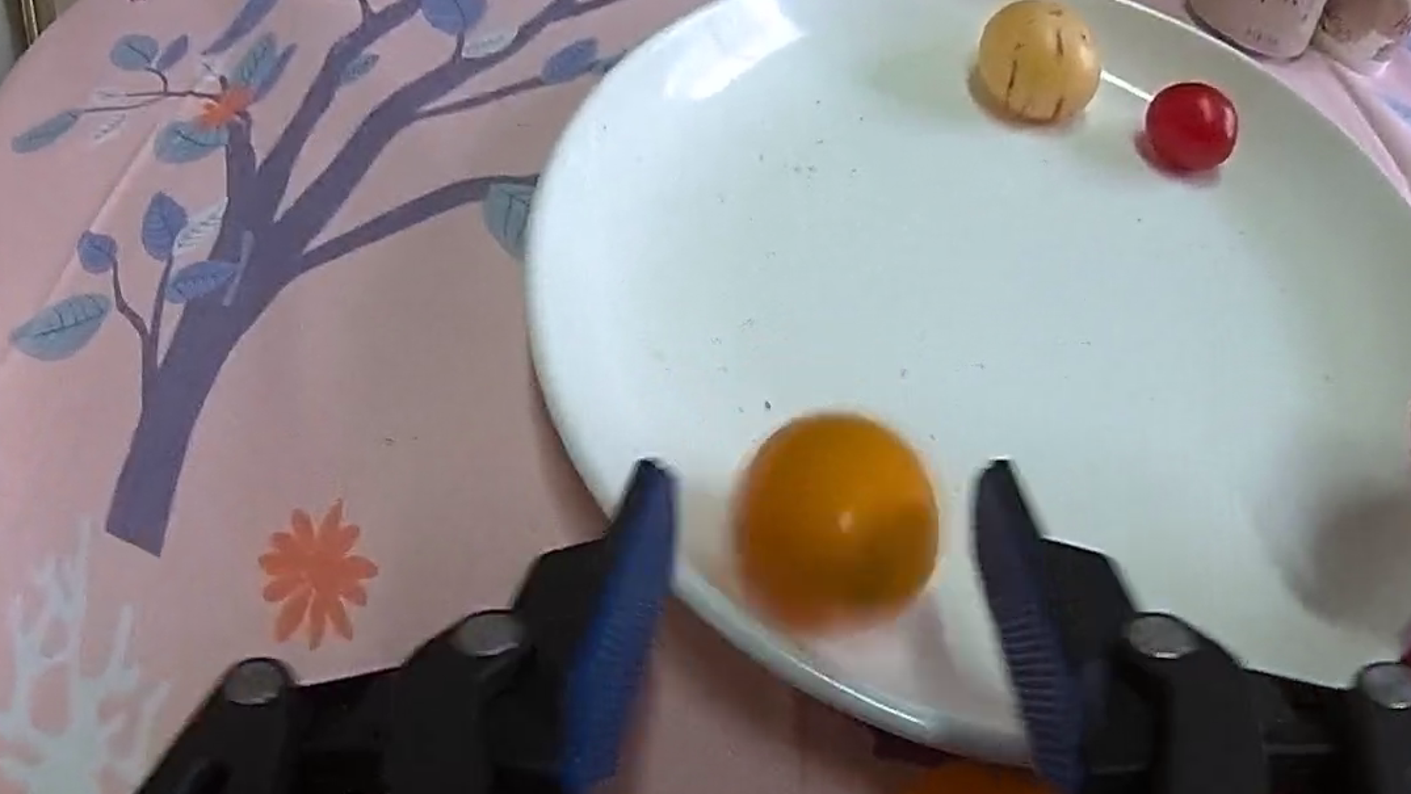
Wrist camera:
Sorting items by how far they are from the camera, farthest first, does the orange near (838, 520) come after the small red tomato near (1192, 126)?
yes
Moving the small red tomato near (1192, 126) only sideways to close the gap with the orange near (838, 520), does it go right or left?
left
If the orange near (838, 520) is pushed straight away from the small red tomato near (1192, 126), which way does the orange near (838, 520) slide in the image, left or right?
left
